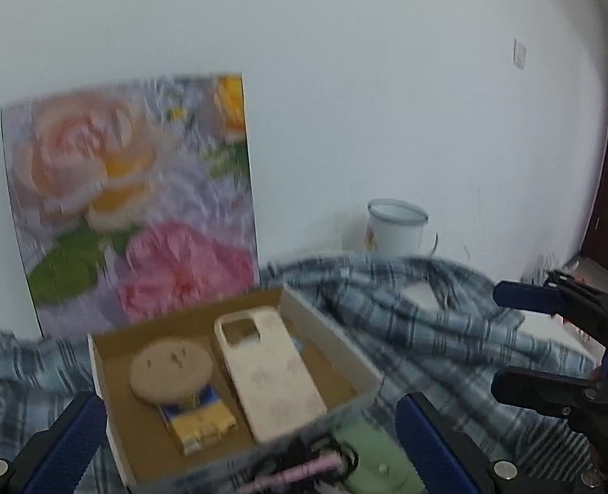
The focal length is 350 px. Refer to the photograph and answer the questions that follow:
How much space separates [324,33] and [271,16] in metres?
0.096

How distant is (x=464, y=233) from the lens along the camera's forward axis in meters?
0.957

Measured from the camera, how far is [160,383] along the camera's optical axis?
10.43 inches

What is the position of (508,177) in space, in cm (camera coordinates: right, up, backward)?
(69.3, 25.0, -102.5)

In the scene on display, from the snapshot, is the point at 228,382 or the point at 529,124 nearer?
the point at 228,382

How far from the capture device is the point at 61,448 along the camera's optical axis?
2.40 inches

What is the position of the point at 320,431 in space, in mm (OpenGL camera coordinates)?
(19, -158, -273)

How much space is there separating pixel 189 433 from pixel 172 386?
0.146 feet

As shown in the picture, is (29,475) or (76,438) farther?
(76,438)

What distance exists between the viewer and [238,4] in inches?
15.32

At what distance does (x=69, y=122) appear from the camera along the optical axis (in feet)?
1.015

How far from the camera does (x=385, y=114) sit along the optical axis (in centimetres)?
61.3

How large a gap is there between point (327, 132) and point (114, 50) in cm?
34.6

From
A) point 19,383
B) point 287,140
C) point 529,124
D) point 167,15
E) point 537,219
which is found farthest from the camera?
point 537,219

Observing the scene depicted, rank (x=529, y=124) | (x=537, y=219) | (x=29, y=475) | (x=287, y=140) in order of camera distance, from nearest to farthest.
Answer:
(x=29, y=475) < (x=287, y=140) < (x=529, y=124) < (x=537, y=219)

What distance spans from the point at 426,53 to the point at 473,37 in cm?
22.9

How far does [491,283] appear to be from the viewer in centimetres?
50.5

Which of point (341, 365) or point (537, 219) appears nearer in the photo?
point (341, 365)

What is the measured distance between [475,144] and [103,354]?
937 mm

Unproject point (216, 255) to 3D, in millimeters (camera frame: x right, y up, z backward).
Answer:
(-110, -10, -432)

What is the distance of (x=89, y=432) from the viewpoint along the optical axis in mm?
77

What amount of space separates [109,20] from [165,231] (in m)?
0.280

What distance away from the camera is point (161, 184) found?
1.249 feet
